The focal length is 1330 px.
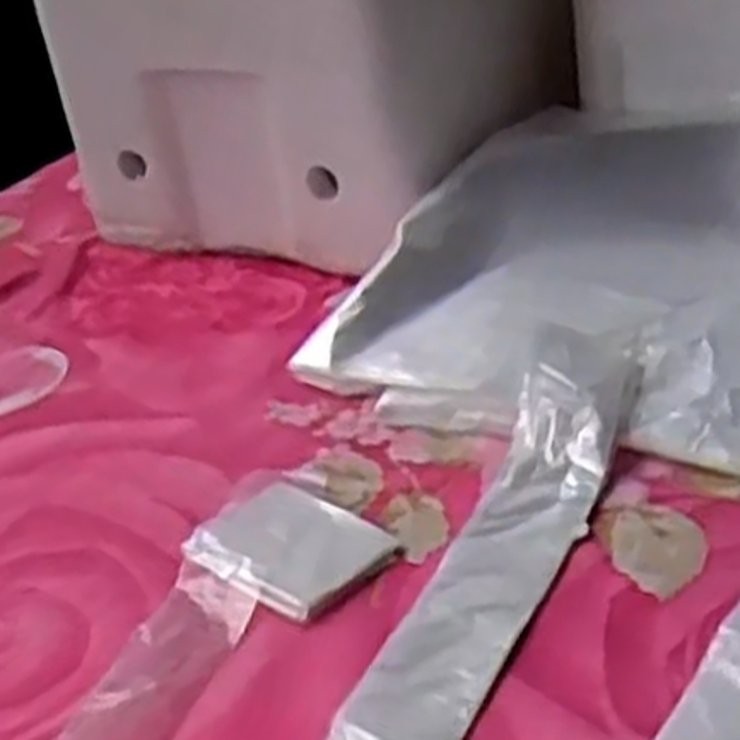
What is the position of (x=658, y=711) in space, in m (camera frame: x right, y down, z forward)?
(0.111, 0.131, 0.512)

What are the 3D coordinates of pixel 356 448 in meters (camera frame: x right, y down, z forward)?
(-0.007, 0.041, 0.694)

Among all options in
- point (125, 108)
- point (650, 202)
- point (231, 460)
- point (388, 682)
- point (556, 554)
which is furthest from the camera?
point (125, 108)

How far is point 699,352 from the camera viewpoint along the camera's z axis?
0.670m

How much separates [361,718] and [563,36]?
0.507 meters

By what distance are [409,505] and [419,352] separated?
100 mm

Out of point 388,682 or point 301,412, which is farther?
point 301,412

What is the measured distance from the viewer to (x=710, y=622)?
1.806 feet

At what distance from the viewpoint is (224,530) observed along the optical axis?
24.67 inches

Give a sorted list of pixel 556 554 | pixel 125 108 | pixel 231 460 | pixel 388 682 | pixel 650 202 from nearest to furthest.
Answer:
1. pixel 388 682
2. pixel 556 554
3. pixel 231 460
4. pixel 650 202
5. pixel 125 108

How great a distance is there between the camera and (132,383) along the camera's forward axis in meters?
0.780

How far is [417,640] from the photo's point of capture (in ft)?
1.815

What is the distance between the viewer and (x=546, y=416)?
2.145 feet

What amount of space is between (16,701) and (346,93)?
40.1 cm

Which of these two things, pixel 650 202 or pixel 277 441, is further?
pixel 650 202

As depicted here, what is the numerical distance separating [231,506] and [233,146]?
291 millimetres

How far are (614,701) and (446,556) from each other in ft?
0.353

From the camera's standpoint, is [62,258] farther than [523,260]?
Yes

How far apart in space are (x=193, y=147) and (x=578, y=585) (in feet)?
1.385

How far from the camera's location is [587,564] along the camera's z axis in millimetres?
592

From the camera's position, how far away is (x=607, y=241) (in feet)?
2.487

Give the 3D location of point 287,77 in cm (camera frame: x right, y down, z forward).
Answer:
(-5.0, -17.7, 79.6)

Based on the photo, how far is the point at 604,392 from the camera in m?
0.658
